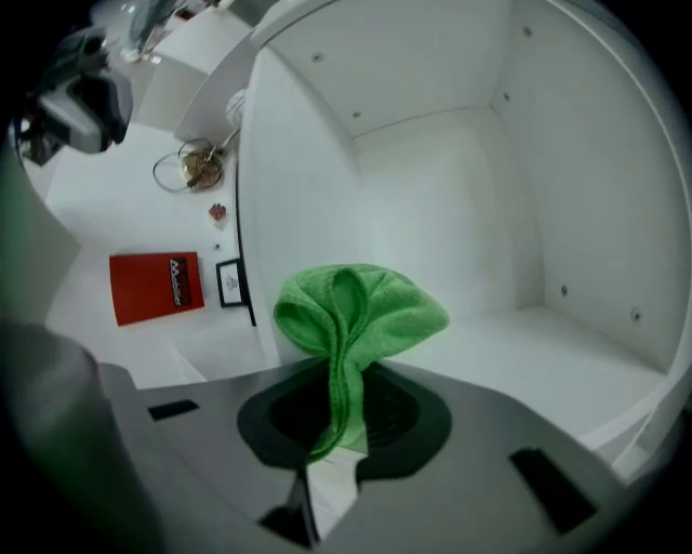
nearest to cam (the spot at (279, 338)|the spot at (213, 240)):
the spot at (279, 338)
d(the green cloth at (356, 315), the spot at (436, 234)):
0.23 m
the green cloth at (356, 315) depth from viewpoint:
0.10 m
